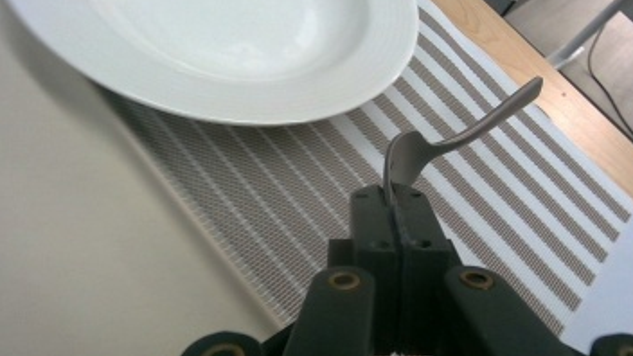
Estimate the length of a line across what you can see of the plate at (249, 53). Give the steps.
True size ≈ 16.3 cm
Edges: (56, 53), (412, 53)
Size in pixels = 412 − 56 = 356 px
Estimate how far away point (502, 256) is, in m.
0.22
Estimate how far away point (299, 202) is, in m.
0.19
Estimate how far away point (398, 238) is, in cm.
8.7
